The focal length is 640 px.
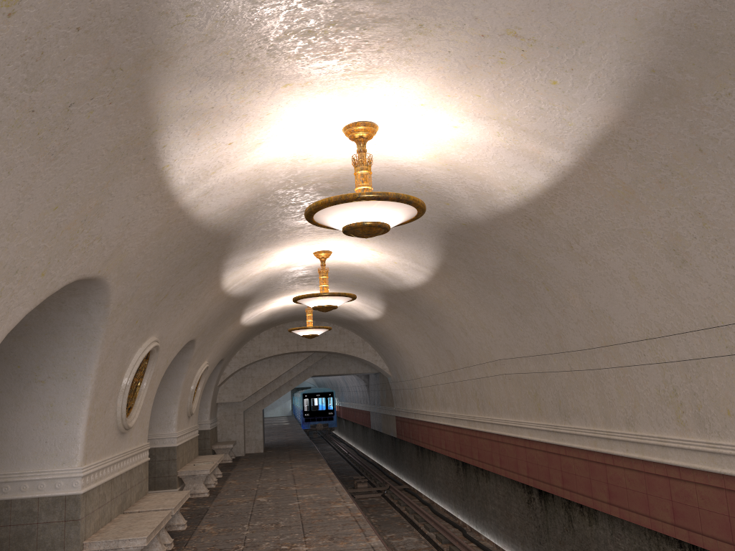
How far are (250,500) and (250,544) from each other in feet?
11.6

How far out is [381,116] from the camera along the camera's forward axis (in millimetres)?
5202

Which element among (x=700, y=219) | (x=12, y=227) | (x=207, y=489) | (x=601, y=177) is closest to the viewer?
(x=12, y=227)

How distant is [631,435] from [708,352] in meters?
1.70

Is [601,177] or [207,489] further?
[207,489]

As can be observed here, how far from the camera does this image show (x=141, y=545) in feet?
20.7

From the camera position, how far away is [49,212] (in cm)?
384

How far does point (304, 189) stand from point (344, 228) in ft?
5.84

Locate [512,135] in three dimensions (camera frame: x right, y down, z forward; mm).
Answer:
(1176, -1135, 5149)

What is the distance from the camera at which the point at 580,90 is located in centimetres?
429

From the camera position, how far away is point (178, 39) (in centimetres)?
335

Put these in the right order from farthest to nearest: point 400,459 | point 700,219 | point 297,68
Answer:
point 400,459, point 700,219, point 297,68

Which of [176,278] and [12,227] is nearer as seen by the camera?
[12,227]

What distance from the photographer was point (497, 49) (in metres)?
4.12

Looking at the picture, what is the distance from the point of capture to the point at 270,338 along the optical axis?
62.9 ft

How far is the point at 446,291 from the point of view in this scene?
10.1 metres

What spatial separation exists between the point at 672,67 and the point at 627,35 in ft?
1.11

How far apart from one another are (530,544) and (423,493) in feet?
24.4

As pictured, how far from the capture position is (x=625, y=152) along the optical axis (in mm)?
4636

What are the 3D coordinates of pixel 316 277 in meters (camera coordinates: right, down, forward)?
(-0.99, 0.03, 12.26)

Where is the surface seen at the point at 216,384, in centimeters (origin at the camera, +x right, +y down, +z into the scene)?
(-433, 312, 1825)

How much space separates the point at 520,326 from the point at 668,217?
12.9ft

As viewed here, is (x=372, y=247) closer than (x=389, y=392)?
Yes
